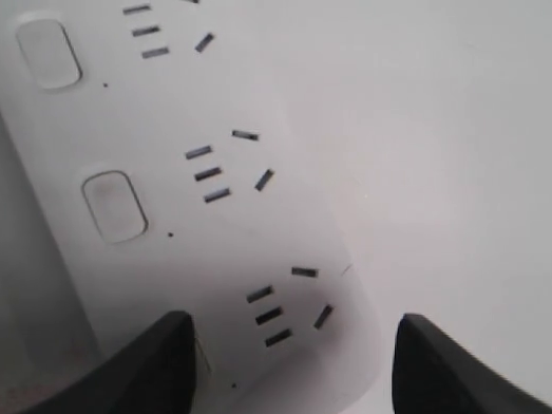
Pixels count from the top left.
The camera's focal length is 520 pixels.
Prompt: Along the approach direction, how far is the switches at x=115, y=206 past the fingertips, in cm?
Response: around 2.6 cm

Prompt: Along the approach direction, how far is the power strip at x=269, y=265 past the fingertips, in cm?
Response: around 3.0 cm

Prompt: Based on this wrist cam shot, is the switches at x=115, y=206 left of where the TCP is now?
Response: yes

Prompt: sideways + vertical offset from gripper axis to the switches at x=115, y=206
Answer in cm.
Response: left: 4.5 cm, up: 3.3 cm

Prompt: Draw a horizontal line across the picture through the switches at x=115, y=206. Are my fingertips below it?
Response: yes

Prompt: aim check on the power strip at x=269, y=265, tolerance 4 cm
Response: yes

